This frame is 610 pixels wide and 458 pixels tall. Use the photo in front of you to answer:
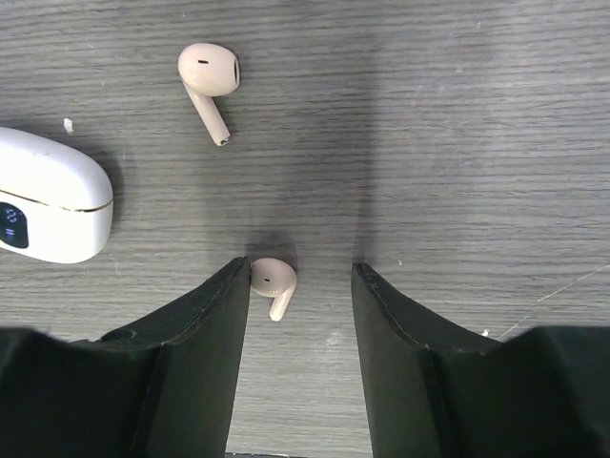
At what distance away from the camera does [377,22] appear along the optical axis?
11.0 centimetres

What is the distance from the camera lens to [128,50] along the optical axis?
0.120m

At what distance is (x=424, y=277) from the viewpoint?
150 mm

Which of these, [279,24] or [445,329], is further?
[279,24]

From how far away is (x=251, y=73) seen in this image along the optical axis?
0.393 ft

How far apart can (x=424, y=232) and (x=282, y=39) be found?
0.273 feet

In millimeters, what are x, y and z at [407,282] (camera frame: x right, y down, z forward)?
(41, 22, 152)

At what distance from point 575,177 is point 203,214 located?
0.134m

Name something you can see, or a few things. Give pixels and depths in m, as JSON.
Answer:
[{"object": "wood-grain tabletop", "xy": [477, 143], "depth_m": 0.124}]

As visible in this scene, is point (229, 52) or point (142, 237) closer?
point (229, 52)

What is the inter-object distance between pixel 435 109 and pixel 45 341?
0.118 m

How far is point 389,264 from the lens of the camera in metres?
0.148

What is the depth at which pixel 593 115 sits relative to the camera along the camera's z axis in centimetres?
11.7

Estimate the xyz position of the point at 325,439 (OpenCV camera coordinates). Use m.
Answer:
(0.010, 0.116, 0.203)

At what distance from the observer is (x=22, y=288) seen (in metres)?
0.171

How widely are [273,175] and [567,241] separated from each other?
112 millimetres

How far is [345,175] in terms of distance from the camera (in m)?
0.133

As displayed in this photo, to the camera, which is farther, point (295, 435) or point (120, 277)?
point (295, 435)
